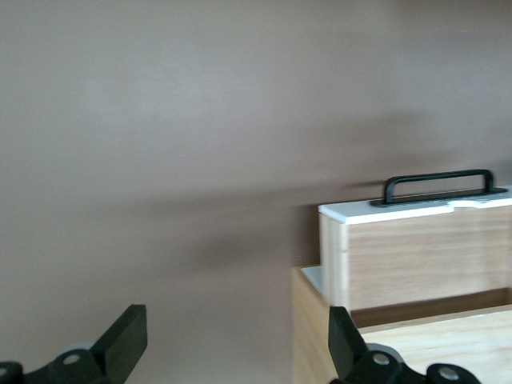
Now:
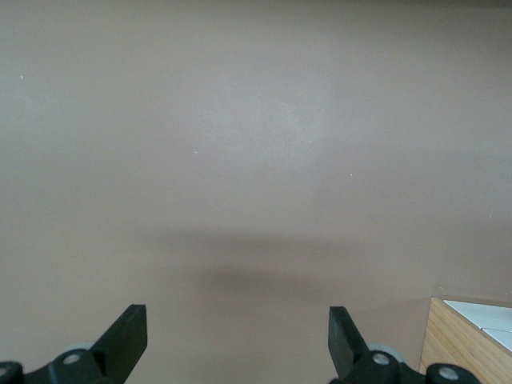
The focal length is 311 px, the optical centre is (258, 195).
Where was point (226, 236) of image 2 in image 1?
[49, 254]
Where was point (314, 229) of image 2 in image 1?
[153, 225]
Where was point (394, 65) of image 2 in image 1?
[205, 24]
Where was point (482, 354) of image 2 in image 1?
[323, 322]
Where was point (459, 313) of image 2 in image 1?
[312, 280]
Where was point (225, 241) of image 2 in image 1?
[50, 259]
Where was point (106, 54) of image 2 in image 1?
out of view
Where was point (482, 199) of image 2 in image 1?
[323, 161]
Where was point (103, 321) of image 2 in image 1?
out of view
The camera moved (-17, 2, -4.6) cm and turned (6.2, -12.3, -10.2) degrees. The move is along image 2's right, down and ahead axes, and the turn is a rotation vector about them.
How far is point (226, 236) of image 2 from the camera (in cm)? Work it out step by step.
Same point in image 1: (49, 254)
Lens distortion: small
With the camera's turn undone = (49, 254) rotated by (-6.2, 12.3, 10.2) degrees = (123, 252)
Disparity in x = 123 − 226 = -103 px
Pixels from centre = 123 − 258 = -135 px
Depth = (focal length × move right − pixels from centre × move ahead) ÷ disparity = (311 × (-17) − (-135) × (-4.6)) ÷ (-103) = (-5287 − 621) ÷ (-103) = -5908 ÷ (-103) = 57.4 cm
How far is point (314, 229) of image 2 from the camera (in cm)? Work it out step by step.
Same point in image 1: (153, 225)
Lens distortion: small
With the camera's turn undone = (153, 225) rotated by (-6.2, 12.3, 10.2) degrees = (216, 244)
Disparity in x = 216 − 314 = -98 px
Pixels from centre = 216 − 258 = -42 px
Depth = (focal length × move right − pixels from centre × move ahead) ÷ disparity = (311 × (-17) − (-42) × (-4.6)) ÷ (-98) = (-5287 − 193.2) ÷ (-98) = -5480.2 ÷ (-98) = 55.9 cm
